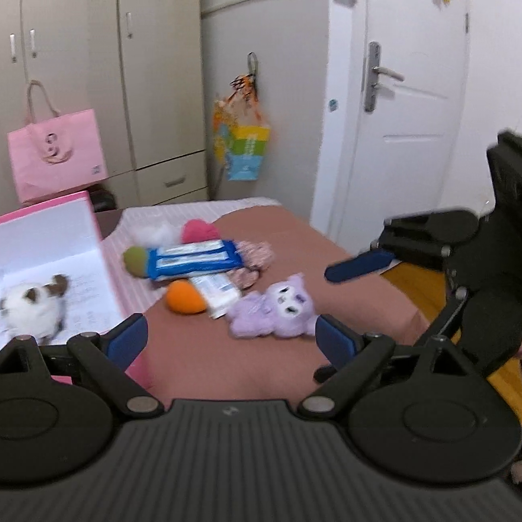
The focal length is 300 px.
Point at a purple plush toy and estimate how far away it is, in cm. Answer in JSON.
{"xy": [284, 312], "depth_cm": 33.1}
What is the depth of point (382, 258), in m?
0.190
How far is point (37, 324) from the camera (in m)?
0.286
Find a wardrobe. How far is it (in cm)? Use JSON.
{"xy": [125, 60], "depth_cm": 89.9}
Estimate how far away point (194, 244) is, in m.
0.437
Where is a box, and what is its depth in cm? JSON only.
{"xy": [39, 241], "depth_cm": 41.1}
